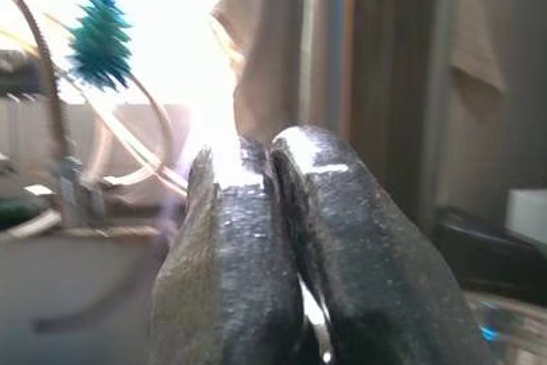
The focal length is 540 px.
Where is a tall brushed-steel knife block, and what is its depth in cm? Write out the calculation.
Position in the image: (377, 24)
Endpoints: (299, 92), (449, 101)
Span in the image = √((449 - 299)² + (101 - 92)²) = 150 px
Physical span ≈ 10.9 cm
Depth = focal length × physical span / span in the image = 540 × 10.9 / 150 = 39.2 cm
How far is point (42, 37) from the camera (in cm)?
42.6
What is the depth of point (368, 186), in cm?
7.0
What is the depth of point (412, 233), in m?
0.07
